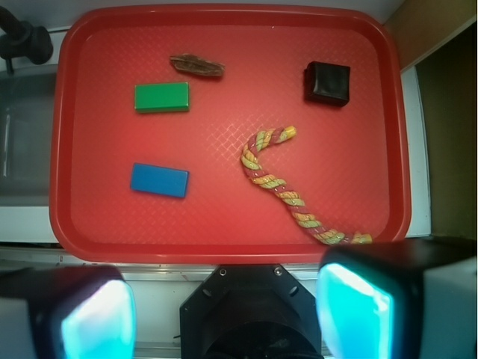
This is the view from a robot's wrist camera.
**Question:** At a 10 cm opening, is the black rounded box @ (328, 81) too wide for the gripper fingers? Return a boolean.
**Answer:** False

**Question:** right or left: where does the black rounded box @ (328, 81) have to go to get to the red tray @ (223, 231)?
**Answer:** Left

**Question:** Please state how far the red tray @ (223, 231) has to travel left/right, up/down and forward/back, in directions relative to the camera, to get to the green block @ (162, 97).
**Answer:** 6.5 cm to the left, 14.2 cm up, 0.0 cm back

**Question:** In image coordinates, must the blue block @ (160, 180) move up or down to reach the green block @ (162, 97)?
**Answer:** Up

**Question:** For the black rounded box @ (328, 81), the stationary target, which direction must the blue block @ (160, 180) be moved horizontally in the image?
**Answer:** Right

